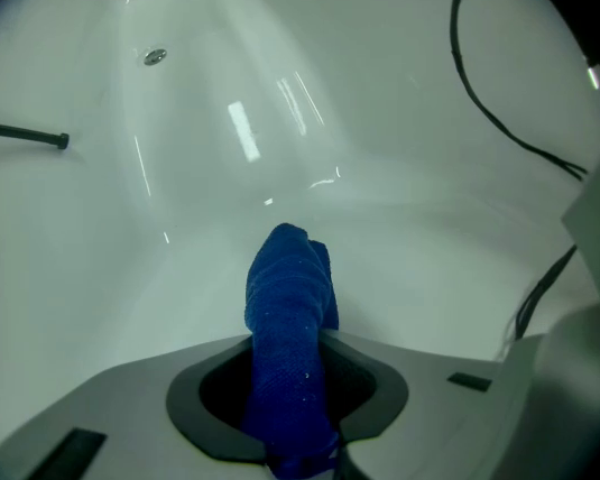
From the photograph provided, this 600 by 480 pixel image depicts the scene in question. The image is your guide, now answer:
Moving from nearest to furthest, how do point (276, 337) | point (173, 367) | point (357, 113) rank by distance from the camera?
point (173, 367)
point (276, 337)
point (357, 113)

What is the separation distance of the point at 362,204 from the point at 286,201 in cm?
15.4

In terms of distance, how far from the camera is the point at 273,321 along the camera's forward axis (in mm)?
84

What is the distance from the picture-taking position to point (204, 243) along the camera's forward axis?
292mm

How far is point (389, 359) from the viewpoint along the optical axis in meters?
0.064

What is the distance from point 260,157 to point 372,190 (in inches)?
9.60

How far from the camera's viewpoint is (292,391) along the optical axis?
6.2 cm

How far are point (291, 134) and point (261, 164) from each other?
0.094m

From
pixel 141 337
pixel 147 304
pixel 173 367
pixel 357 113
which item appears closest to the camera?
pixel 173 367

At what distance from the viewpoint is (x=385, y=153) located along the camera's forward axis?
35.0cm

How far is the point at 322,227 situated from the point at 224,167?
0.229 metres

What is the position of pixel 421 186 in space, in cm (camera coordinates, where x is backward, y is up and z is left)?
(-32.9, 11.8, -26.7)

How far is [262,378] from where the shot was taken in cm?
6.6

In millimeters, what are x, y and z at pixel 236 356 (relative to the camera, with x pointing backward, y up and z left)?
(-67, -56, 30)

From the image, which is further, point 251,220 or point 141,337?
point 251,220

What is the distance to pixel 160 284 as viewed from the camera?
0.674ft

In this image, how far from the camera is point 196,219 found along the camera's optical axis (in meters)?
0.302

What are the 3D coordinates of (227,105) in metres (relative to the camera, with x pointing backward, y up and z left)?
(-0.295, 0.296, 0.150)

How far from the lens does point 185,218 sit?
29.5 centimetres

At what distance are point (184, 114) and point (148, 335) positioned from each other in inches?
16.58

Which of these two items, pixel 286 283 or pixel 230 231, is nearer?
pixel 286 283

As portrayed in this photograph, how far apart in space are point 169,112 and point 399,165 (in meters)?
0.527

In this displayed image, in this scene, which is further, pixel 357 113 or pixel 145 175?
pixel 357 113
